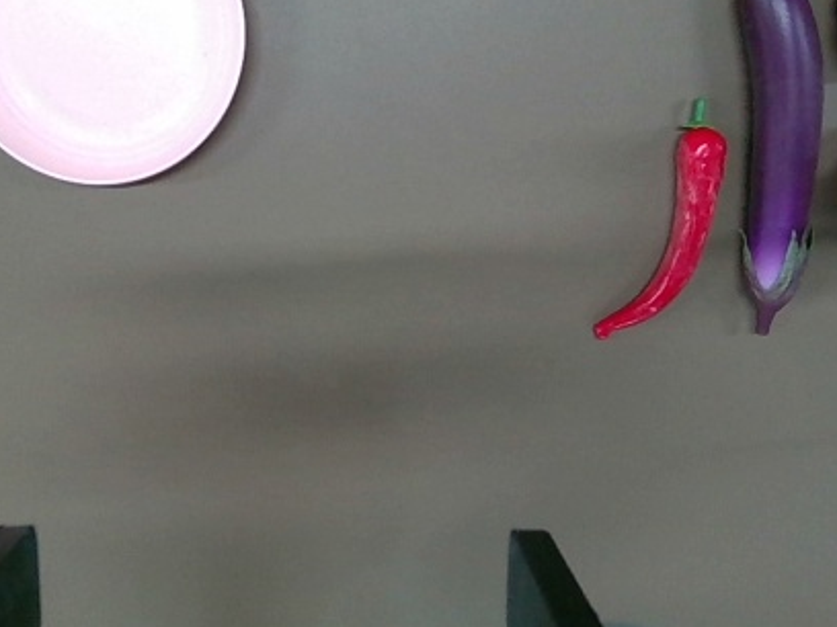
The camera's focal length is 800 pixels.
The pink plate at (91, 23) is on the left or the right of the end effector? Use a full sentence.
To bring the tool in line with the pink plate at (91, 23), nudge it left.
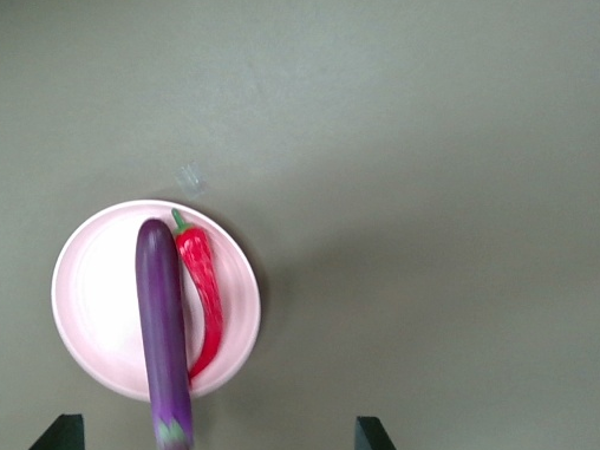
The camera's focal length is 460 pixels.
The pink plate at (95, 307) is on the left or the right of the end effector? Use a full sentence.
To bring the tool in line with the pink plate at (95, 307), nudge it left.
